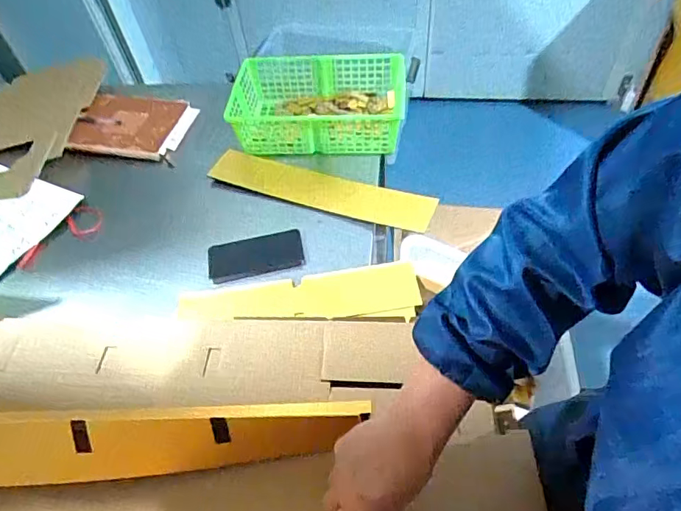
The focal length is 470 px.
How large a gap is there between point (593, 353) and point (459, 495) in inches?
9.40

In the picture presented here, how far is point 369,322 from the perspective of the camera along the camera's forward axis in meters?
0.61

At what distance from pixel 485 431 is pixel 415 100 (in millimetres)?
1658

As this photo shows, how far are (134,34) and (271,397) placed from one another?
2160 millimetres

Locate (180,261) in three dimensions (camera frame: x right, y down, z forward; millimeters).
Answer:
(-276, 10, 809)

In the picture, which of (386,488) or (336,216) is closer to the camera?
(386,488)

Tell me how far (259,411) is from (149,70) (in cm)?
240.6

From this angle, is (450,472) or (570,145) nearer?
(450,472)

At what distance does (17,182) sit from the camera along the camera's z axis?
0.93 meters

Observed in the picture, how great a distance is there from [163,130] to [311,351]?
0.63m

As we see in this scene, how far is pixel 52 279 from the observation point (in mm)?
799

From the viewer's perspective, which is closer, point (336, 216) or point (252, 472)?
point (252, 472)

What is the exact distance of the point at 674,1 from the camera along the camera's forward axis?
1.65m

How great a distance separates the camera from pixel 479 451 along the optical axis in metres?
0.51

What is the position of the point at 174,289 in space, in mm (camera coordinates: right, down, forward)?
(-272, 56, 769)

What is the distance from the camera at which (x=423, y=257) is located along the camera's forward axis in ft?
3.79

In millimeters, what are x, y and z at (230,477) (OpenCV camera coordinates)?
(-118, 236, 503)

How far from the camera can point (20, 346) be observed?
63.5cm

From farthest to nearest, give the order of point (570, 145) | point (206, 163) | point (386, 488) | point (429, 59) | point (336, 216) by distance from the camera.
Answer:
point (570, 145) > point (429, 59) > point (206, 163) > point (336, 216) > point (386, 488)

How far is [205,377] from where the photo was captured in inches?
23.01

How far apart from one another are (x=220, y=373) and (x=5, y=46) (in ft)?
6.99

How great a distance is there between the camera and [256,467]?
505 millimetres

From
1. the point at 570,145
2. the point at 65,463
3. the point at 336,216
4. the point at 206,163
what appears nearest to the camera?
the point at 65,463
